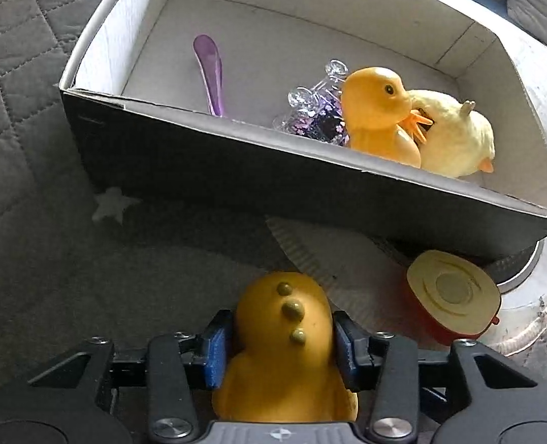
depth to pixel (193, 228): 18.8 centimeters
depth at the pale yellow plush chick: 19.9 centimeters
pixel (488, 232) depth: 19.1 centimeters
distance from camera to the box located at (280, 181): 16.0 centimeters
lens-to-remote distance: no remote in this image
